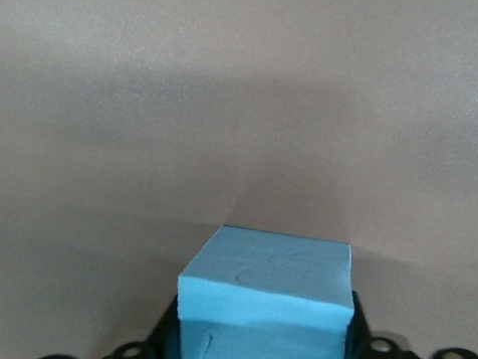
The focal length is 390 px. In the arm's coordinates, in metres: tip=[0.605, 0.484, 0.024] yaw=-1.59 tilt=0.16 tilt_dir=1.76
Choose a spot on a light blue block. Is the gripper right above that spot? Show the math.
Light blue block: pixel (265, 313)
Spot straight below the gripper: (266, 309)
Gap right in the image ≈ 0.007 m
Gap up in the image ≈ 0.014 m
Image right, in the arm's axes = (cos(yaw), sin(yaw)) = (cos(-1.59), sin(-1.59)) = (-0.019, -1.000)
Image up, in the arm's axes = (-sin(yaw), cos(yaw)) = (1.000, -0.019)
Move = gap right × image right + gap up × image up = 0.007 × (-0.019, -1.000) + 0.014 × (1.000, -0.019) = (0.014, -0.007) m
Goal = tip + move = (0.605, 0.484) + (0.014, -0.007) = (0.619, 0.477) m
Length of the move = √(0.014² + (-0.007)²) = 0.016 m
Lined up (within 0.02 m)? 0.016 < 0.02, so yes
